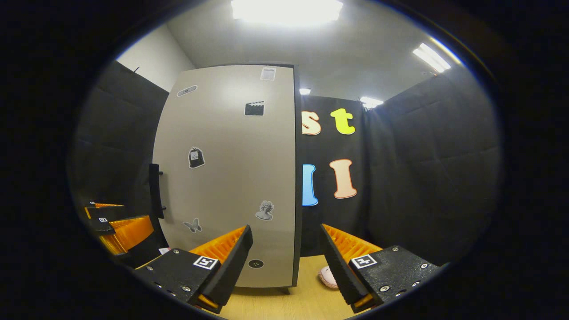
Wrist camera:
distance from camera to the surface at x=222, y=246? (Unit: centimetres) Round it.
9
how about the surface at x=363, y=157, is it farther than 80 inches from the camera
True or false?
False.
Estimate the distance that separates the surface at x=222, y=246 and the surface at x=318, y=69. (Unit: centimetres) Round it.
126
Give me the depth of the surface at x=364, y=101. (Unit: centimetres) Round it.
117
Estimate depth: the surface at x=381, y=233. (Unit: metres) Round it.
0.70
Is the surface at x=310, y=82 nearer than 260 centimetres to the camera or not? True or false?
True.
